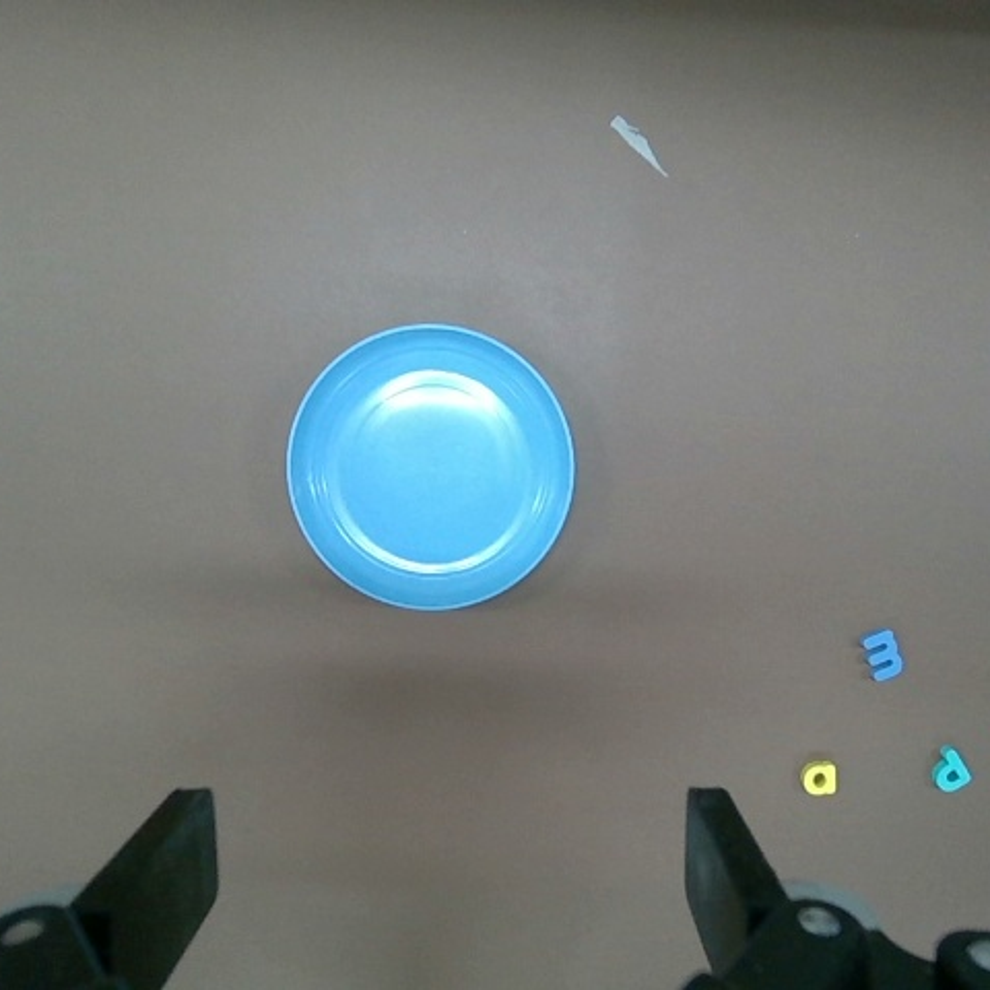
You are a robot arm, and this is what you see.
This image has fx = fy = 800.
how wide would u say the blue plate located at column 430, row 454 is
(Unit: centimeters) 19.6 cm.
